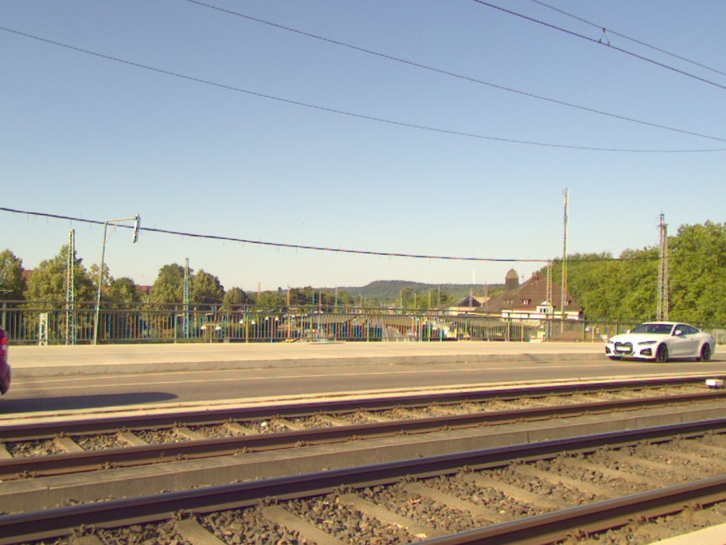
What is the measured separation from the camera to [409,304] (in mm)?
27146

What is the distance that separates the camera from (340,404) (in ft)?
29.8

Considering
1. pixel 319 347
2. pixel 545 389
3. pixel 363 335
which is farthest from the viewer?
pixel 363 335

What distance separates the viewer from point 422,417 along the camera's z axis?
316 inches

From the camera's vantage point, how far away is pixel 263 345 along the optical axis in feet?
63.7

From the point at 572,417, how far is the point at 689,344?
2104 cm

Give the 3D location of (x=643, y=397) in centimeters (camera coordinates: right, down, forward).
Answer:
(411, 180, 1095)

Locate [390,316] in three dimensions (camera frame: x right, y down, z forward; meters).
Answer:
(0.96, 1.64, 26.63)

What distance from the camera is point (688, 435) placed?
800cm

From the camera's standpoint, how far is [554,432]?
26.0 ft

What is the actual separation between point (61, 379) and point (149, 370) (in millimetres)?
5238

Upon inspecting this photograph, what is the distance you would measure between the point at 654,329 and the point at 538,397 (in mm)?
16627

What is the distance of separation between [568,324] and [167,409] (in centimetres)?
2835

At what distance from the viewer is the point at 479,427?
7199mm

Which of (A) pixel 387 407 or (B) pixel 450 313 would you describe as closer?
(A) pixel 387 407

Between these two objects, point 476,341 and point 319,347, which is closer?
point 319,347

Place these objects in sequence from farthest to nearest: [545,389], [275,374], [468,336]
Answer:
1. [468,336]
2. [275,374]
3. [545,389]

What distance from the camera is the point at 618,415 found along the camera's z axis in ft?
28.7

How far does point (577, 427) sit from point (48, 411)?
610cm

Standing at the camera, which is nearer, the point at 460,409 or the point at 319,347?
the point at 460,409

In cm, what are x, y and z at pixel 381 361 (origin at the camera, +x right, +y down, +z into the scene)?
(44, 232, 1878)

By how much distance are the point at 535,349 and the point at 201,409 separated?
18537 millimetres

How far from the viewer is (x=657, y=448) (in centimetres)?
736
